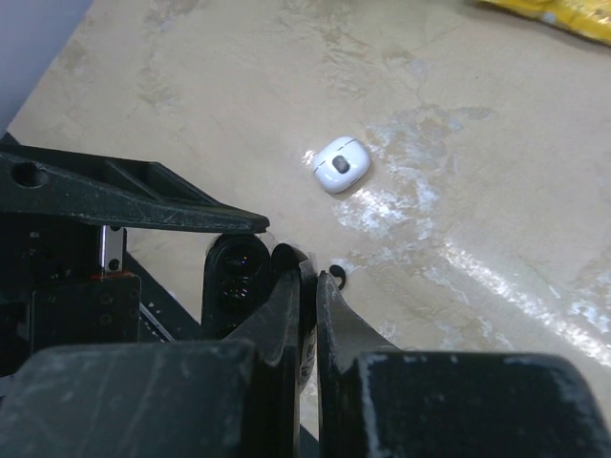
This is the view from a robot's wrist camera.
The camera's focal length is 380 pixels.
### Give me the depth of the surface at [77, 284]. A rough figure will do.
About 17 cm.

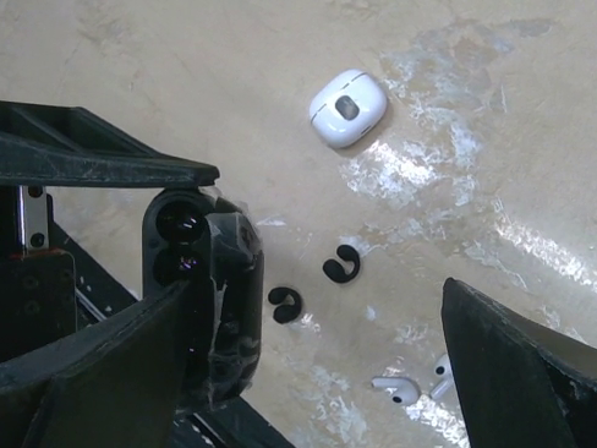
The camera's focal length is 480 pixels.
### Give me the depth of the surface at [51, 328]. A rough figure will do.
About 20 cm.

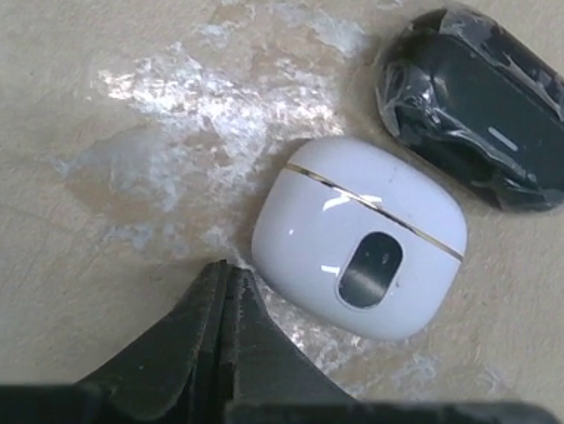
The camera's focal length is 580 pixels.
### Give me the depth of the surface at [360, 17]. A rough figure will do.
About 16 cm.

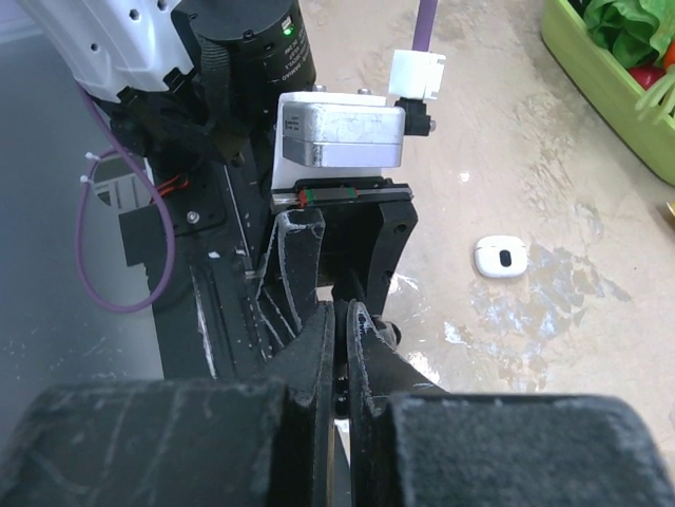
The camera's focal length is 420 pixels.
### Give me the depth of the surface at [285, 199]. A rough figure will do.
About 21 cm.

